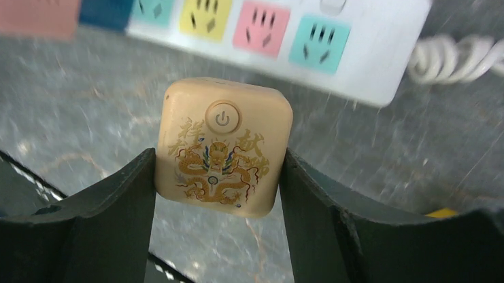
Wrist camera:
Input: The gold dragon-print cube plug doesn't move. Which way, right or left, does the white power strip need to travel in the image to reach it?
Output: Left
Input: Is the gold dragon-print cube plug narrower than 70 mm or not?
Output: Yes
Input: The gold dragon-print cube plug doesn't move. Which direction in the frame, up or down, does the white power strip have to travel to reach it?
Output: Down
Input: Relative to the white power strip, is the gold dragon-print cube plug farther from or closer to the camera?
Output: Closer
